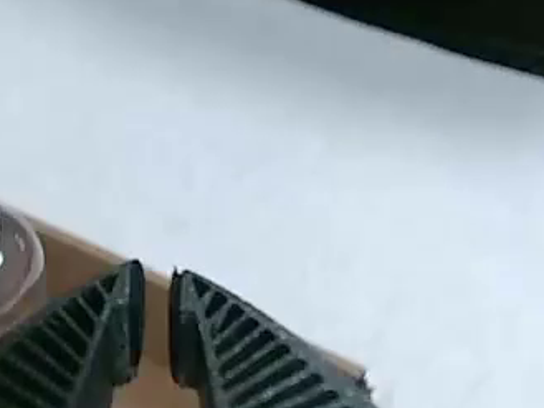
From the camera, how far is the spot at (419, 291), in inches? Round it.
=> 13
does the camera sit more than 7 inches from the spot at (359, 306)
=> Yes
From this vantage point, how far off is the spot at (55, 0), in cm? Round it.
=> 39
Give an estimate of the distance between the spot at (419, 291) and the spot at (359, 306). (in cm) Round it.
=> 3
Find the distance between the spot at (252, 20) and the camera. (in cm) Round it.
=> 41
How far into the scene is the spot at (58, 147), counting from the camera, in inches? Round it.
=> 13
